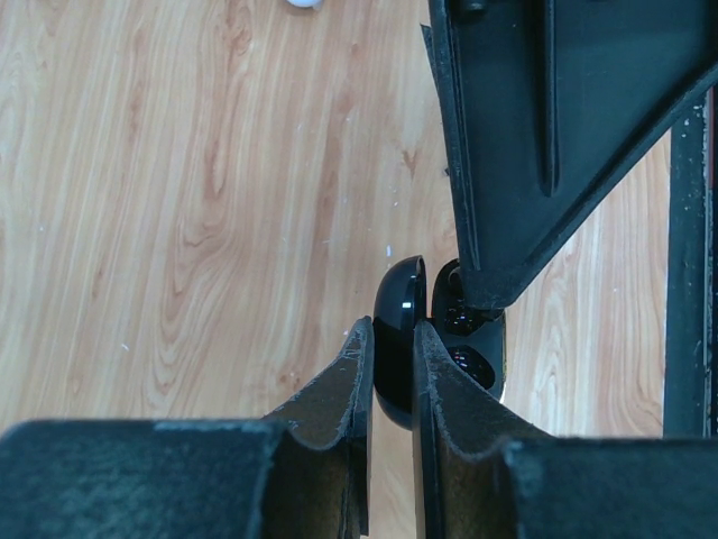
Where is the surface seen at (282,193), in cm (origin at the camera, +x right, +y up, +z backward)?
(-6.1, 6.1, -39.9)

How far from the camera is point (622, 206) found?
35.8 centimetres

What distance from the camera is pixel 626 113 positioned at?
0.341ft

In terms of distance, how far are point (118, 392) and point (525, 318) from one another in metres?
0.32

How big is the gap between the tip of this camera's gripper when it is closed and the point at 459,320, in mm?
20

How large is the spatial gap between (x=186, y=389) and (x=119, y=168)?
19.3 cm

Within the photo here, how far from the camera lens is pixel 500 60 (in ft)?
0.34

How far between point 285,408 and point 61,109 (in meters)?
0.46

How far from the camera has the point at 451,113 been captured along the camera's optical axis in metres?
0.11

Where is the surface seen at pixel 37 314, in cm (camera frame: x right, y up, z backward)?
(-25.7, -3.7, -41.0)

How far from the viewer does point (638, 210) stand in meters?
0.35

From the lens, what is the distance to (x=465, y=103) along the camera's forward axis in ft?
0.36

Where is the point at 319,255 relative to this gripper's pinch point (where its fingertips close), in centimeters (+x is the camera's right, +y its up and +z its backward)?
(-4.2, 3.0, -23.7)

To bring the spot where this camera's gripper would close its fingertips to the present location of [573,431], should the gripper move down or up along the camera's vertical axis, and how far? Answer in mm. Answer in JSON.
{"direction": "down", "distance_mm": 99}

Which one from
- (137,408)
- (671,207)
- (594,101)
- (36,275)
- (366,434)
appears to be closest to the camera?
(366,434)

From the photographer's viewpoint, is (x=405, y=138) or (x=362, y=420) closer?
(x=362, y=420)

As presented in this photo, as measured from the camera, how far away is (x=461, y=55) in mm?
105

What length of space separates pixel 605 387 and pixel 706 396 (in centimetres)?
7.3

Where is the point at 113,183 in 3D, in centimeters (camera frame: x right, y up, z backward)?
(-20.3, 7.1, -42.1)

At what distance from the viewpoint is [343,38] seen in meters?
0.41

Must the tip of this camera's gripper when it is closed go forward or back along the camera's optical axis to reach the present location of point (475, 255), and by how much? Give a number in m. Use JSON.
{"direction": "back", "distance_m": 0.027}

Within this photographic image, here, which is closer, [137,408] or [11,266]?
[137,408]

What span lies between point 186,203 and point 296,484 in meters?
0.40

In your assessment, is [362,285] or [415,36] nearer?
[362,285]

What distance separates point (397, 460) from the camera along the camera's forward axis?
351 millimetres

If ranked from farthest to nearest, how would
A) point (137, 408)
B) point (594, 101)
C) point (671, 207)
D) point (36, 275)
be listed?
point (36, 275)
point (137, 408)
point (671, 207)
point (594, 101)

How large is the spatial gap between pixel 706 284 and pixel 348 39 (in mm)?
347
